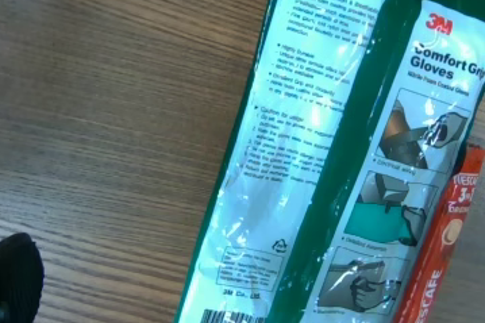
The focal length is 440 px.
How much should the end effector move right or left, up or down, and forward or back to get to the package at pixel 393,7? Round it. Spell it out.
Six centimetres to the right, two centimetres up and fifteen centimetres forward.

